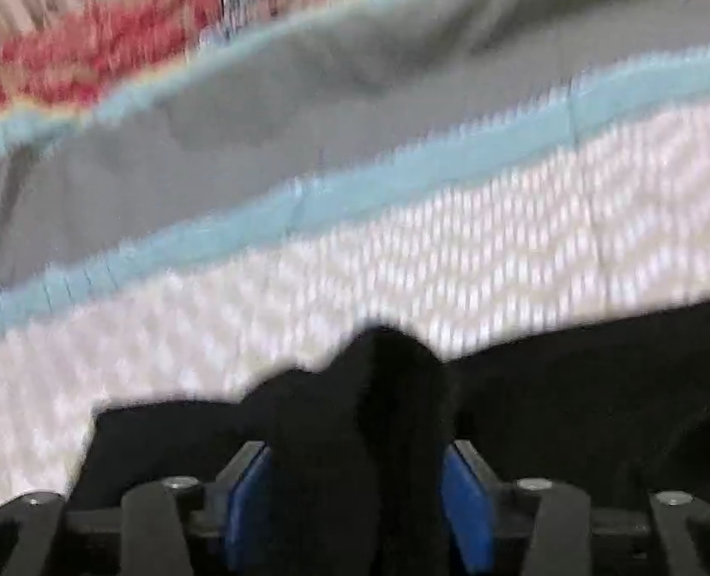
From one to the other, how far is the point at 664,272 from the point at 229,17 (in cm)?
91.0

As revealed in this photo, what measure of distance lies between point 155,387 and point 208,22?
0.78 metres

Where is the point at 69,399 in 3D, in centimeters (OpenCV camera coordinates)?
(-22.1, 8.5, 45.7)

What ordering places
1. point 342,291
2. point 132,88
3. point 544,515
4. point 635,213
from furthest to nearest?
point 132,88 → point 342,291 → point 635,213 → point 544,515

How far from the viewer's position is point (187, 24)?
1.02 metres

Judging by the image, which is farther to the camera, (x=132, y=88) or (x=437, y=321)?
(x=132, y=88)

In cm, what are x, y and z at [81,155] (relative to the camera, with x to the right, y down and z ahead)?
(-38.0, -18.6, 82.5)

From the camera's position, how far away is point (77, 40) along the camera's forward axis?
3.644ft

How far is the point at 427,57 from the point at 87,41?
0.79m

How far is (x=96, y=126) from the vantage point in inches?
33.11

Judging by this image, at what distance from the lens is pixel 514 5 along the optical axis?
0.57 m

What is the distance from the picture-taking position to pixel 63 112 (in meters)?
0.90

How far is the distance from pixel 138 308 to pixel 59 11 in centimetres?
119.9

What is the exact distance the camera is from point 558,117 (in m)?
0.45

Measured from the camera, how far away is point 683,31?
1.492 feet

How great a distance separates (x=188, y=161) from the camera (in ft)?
2.42

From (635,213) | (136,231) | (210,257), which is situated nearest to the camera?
(635,213)

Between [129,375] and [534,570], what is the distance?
0.42 metres

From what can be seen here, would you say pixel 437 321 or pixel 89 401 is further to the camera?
pixel 89 401

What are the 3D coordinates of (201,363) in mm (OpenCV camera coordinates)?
(-103, 50, 420)

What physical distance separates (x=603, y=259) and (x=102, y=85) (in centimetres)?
93.0

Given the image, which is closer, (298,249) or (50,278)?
(298,249)

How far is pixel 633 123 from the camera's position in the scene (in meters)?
0.38
